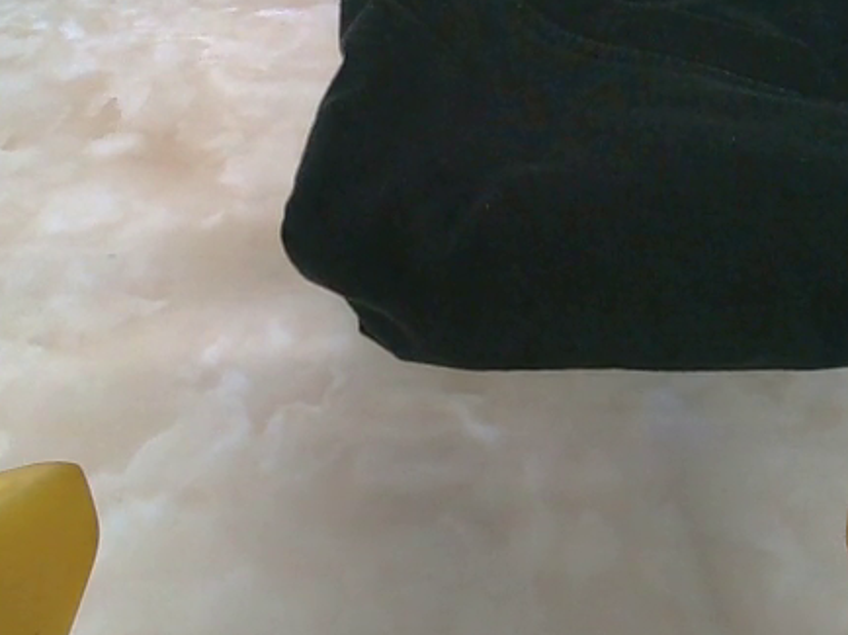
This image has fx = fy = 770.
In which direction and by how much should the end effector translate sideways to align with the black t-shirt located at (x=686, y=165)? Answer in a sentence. The left-right offset of the black t-shirt with respect to the end effector is 0.054 meters right.
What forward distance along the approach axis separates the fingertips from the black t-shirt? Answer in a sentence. The forward distance from the fingertips along the gripper's pointing direction to the black t-shirt is 0.111 meters.
